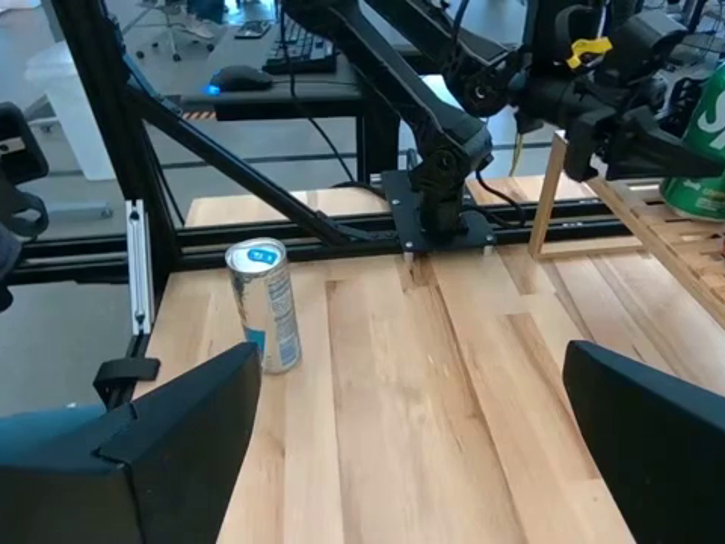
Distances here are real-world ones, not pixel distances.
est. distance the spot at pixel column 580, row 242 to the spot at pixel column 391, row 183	27.8 cm.
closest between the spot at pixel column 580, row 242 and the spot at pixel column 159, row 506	The spot at pixel column 159, row 506.
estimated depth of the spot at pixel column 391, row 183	73.3 cm.
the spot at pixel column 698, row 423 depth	6.8 cm.
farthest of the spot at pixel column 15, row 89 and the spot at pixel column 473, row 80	The spot at pixel column 15, row 89.
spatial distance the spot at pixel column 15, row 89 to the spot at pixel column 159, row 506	405.4 cm.
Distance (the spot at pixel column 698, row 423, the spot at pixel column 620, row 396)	1.8 cm.
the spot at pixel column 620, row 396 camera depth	8.5 cm.
